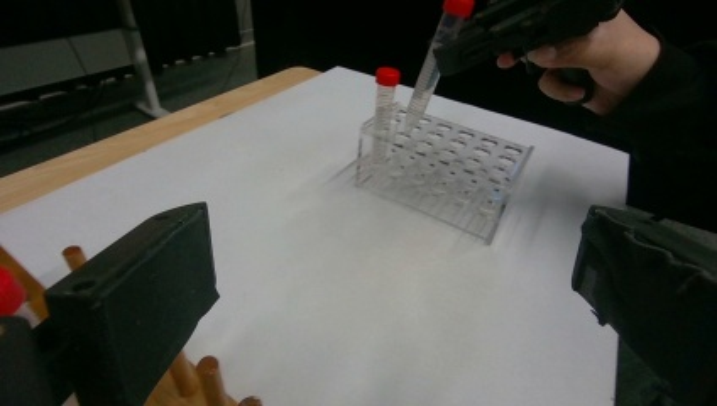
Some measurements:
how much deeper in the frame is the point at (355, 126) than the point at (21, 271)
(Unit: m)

The additional distance from the camera to the point at (355, 126), beyond the point at (21, 271), is 0.335 meters.

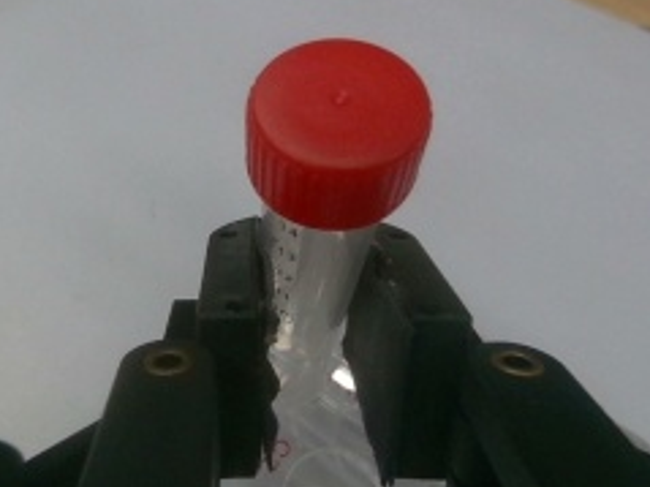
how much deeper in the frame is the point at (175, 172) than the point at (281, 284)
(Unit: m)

The additional distance from the camera to the point at (175, 172), beyond the point at (281, 284), is 0.137 meters.

